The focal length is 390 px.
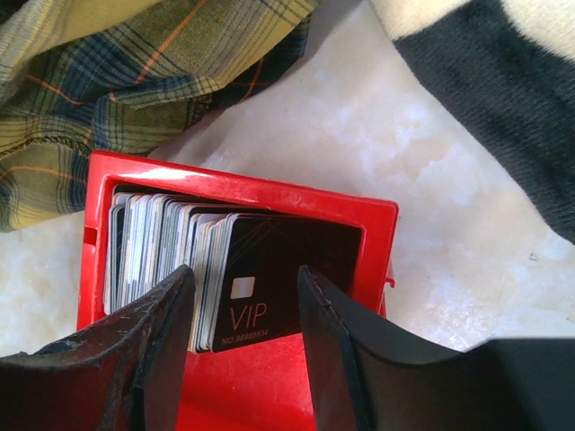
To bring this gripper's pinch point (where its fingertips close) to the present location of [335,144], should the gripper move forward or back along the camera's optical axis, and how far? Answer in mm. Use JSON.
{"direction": "forward", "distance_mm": 58}

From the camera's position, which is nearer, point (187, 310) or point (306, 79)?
point (187, 310)

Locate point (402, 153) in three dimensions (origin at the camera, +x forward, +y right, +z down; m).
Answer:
(0.200, 0.057, -0.031)

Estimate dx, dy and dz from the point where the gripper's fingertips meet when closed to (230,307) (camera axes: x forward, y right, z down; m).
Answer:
(0.000, -0.007, 0.014)

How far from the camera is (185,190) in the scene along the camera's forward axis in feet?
0.471

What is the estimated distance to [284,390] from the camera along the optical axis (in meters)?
0.225

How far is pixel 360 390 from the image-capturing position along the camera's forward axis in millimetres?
70

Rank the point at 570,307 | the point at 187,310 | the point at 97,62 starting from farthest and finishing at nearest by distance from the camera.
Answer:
1. the point at 570,307
2. the point at 97,62
3. the point at 187,310

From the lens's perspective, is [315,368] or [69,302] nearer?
[315,368]

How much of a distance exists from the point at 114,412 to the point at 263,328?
0.350 feet

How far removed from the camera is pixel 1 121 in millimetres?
177

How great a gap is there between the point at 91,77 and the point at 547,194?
0.198m

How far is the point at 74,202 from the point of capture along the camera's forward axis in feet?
0.693

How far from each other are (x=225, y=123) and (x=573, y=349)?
0.202 metres

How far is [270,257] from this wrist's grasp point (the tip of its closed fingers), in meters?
0.013

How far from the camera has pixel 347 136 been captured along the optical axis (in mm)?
205

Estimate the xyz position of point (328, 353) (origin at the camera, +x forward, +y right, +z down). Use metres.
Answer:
(0.094, 0.010, 0.033)

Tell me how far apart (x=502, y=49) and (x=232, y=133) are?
0.131 meters

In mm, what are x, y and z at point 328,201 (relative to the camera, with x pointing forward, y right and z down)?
(132, 14, -5)

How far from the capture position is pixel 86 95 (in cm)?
16.1

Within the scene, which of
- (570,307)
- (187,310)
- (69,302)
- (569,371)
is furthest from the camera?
(69,302)

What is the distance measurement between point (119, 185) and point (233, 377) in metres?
0.140

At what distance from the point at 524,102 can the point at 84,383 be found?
17.5 centimetres

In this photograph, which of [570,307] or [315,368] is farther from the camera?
[570,307]

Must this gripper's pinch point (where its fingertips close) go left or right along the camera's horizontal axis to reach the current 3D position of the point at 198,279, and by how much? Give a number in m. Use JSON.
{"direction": "left", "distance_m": 0.019}

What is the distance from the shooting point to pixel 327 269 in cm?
17.5

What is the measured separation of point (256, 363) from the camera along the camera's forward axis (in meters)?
0.227
